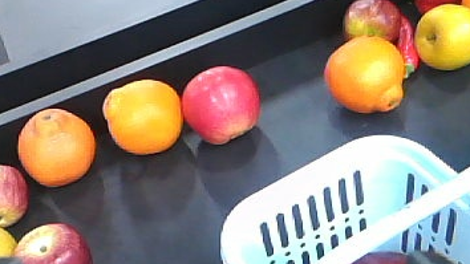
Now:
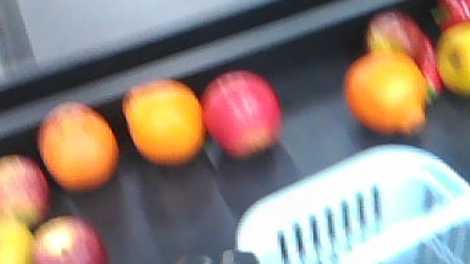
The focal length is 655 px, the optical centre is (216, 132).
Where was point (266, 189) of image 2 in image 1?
[248, 177]
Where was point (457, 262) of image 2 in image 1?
[441, 241]
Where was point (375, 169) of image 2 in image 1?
[356, 158]
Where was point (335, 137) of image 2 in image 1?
[314, 118]
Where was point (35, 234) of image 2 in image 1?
[15, 235]
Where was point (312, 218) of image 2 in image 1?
[295, 208]
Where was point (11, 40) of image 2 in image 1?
out of view
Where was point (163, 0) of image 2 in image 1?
out of view
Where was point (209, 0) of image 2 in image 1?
out of view
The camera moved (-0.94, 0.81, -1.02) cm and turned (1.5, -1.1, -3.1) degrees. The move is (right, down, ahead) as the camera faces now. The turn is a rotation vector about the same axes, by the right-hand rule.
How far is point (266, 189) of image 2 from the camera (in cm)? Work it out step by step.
Same point in image 1: (248, 177)
Lens distortion: small
Corrected for the turn = (248, 177) rotated by (-1.5, 1.1, 3.1) degrees = (258, 196)
Disparity in x = 258 − 266 = -8 px, too small to triangulate
Estimated depth ≈ 78.1 cm
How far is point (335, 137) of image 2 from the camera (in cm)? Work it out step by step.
Same point in image 1: (314, 118)
Lens distortion: small
Corrected for the turn = (314, 118) rotated by (-1.5, 1.1, 3.1) degrees = (327, 141)
Disparity in x = 327 − 335 = -8 px, too small to triangulate
Estimated depth ≈ 83.2 cm
